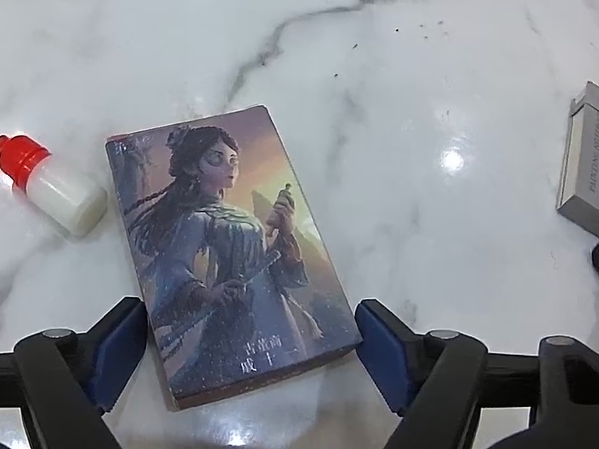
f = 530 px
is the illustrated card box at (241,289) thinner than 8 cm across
Yep
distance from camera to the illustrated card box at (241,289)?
14.5 cm
